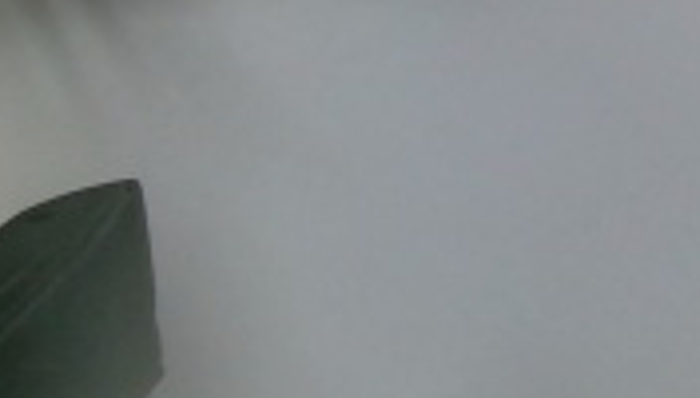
- What's the length of the vector from the surface at (17, 204) to the surface at (176, 73) (m)? Format: JSON
- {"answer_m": 0.08}
- The surface at (85, 388) and the surface at (176, 73): how much farther off is the second one (m)? Format: JSON
- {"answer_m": 0.27}
- am i right that the surface at (69, 208) is further from camera than the surface at (328, 93)
Format: JSON
- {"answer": false}
- How far off is the surface at (101, 216) from whoever took this picture (m)? Format: JSON
- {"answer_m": 0.08}
- How far into the scene is the surface at (17, 204), counting from the camera (m)? Format: JSON
- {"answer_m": 0.30}
- The surface at (101, 216) and the surface at (562, 101): distance (m)? Format: JSON
- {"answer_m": 0.24}
- Check whether the distance from the camera to the surface at (562, 101) is below 0.46 m. Format: JSON
- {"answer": true}
